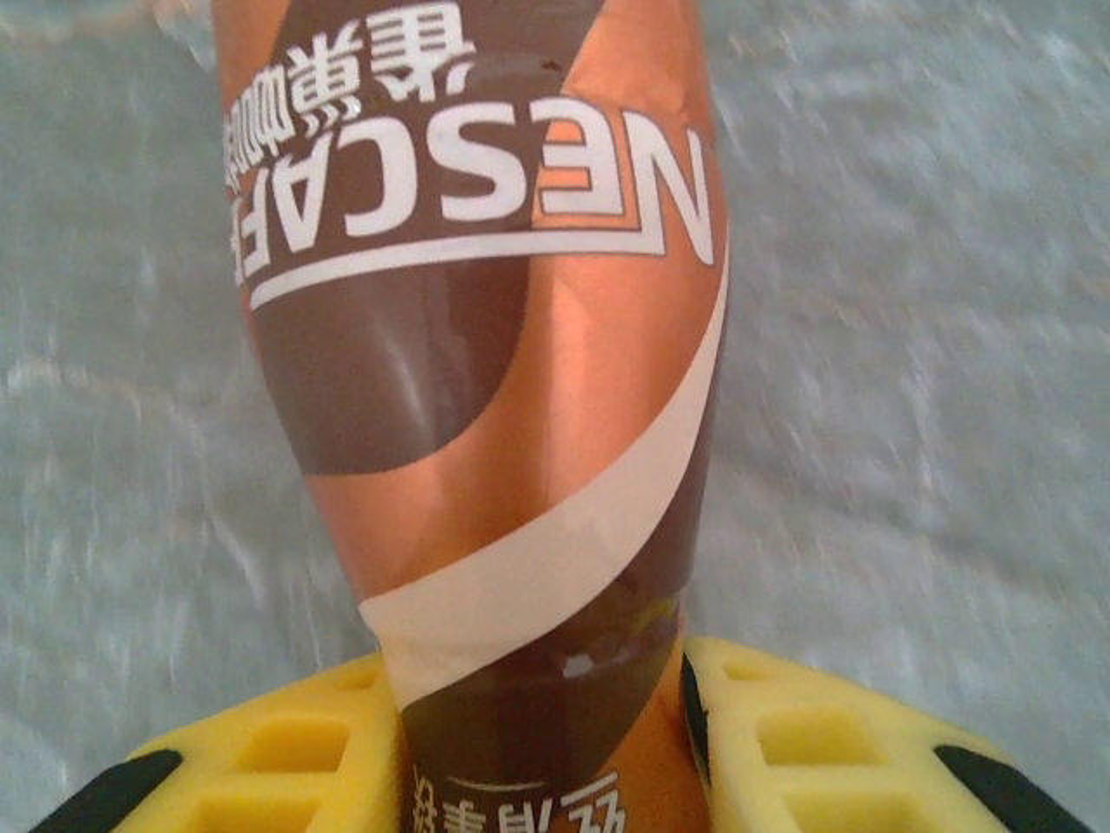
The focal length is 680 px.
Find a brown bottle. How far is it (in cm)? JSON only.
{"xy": [486, 347], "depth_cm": 5.7}
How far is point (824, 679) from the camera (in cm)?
7.6
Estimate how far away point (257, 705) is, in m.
0.07
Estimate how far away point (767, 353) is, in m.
0.11
